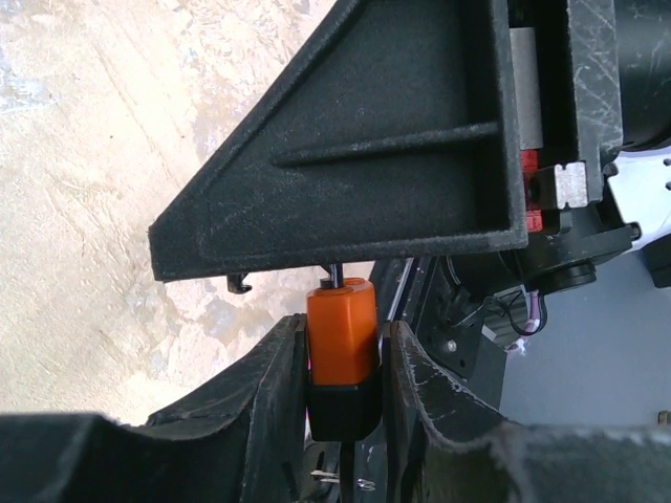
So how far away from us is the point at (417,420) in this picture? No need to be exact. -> about 7 cm
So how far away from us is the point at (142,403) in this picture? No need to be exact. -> about 25 cm
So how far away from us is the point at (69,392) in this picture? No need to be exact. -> about 23 cm
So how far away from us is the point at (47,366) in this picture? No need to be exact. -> about 23 cm
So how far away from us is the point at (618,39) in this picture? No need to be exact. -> about 10 cm
